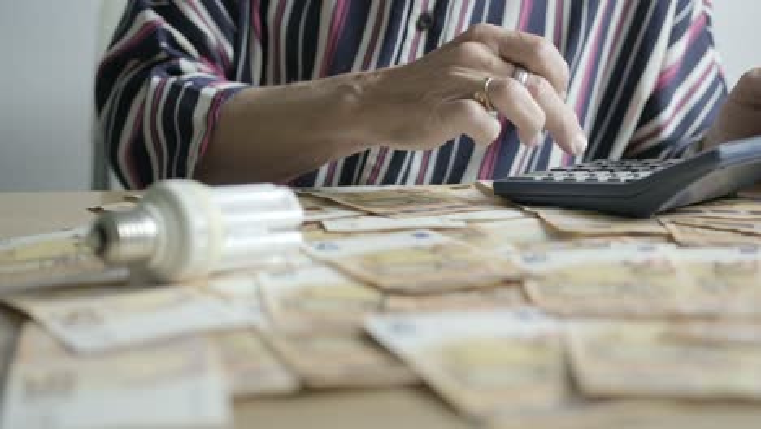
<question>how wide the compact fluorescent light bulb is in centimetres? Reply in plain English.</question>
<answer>Measured across, the compact fluorescent light bulb comes to 5 cm.</answer>
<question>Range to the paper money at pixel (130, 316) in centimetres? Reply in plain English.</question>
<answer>The camera depth at the paper money at pixel (130, 316) is 70 cm.</answer>
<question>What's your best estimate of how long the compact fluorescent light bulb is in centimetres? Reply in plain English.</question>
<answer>At full length, the compact fluorescent light bulb measures close to 11 cm.</answer>
